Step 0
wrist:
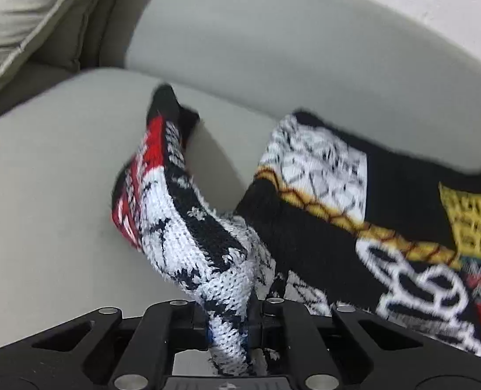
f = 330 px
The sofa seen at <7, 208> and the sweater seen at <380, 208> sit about 43.2 cm from each other.
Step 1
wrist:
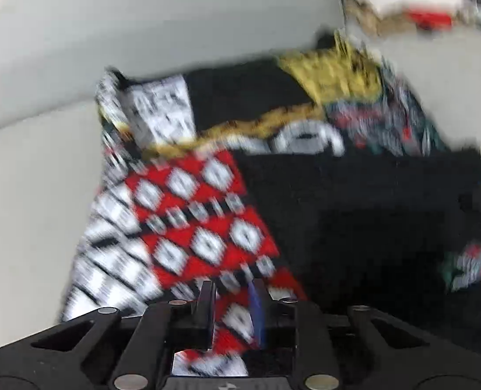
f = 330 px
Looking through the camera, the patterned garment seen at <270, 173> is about 25.1 cm away.
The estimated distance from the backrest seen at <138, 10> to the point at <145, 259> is 46.5 cm.
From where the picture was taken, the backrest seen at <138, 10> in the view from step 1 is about 48.2 cm away.
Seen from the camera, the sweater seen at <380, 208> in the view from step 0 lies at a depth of 39.7 cm.
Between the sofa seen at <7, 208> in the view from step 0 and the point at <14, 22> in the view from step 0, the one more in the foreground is the sofa seen at <7, 208> in the view from step 0.
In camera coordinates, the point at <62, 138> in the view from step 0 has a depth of 37.1 cm.
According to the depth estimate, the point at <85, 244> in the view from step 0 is 27.0 cm from the camera.
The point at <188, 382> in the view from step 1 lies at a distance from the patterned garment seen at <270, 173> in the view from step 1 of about 20.3 cm.
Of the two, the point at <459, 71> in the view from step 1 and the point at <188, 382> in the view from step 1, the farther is the point at <459, 71> in the view from step 1.
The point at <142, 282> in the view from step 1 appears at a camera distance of 19.2 cm.
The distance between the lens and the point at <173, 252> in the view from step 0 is 11.6 cm.
